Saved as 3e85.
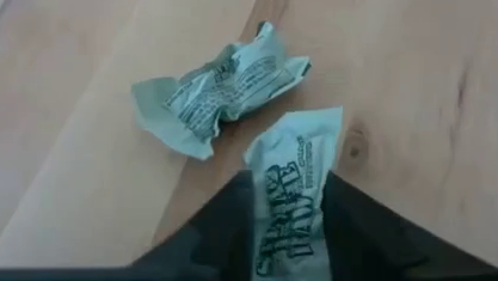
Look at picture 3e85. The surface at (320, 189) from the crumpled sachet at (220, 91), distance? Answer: About 4.1 centimetres.
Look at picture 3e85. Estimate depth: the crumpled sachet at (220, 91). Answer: About 11.2 centimetres.
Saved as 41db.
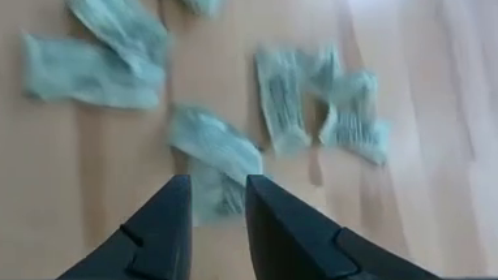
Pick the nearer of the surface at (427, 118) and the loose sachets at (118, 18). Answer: The loose sachets at (118, 18).
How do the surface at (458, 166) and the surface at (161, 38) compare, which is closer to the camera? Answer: The surface at (161, 38).
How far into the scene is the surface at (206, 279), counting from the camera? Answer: About 19.4 centimetres.
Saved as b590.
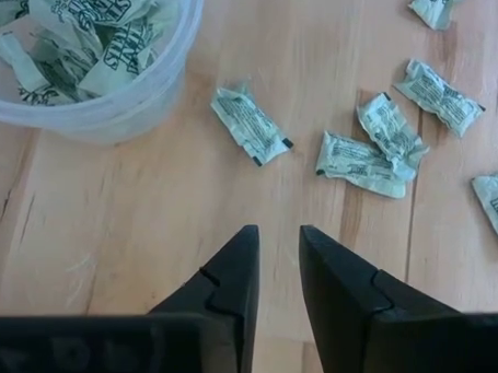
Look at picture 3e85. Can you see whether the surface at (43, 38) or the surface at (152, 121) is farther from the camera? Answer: The surface at (43, 38).
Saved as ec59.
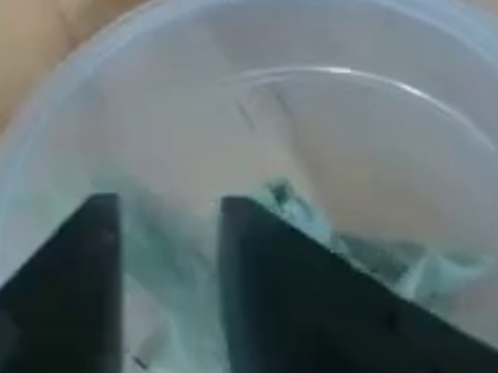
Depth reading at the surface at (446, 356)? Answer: About 7.0 centimetres.
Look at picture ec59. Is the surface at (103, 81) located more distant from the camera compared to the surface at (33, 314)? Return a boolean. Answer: True
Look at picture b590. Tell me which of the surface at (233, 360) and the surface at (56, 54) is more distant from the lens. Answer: The surface at (56, 54).
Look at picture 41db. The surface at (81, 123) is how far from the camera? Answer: About 17.1 centimetres.
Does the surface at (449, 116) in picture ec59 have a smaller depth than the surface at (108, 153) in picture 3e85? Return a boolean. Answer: False
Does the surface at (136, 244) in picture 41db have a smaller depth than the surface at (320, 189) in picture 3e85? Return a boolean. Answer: True
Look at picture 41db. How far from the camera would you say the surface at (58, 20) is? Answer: About 17.1 centimetres.
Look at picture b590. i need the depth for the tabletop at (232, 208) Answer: About 20.4 centimetres.
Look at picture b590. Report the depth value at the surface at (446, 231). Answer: About 21.9 centimetres.
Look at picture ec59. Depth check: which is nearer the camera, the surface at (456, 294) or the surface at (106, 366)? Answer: The surface at (106, 366).
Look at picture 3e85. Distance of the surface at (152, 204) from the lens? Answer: About 11.3 centimetres.
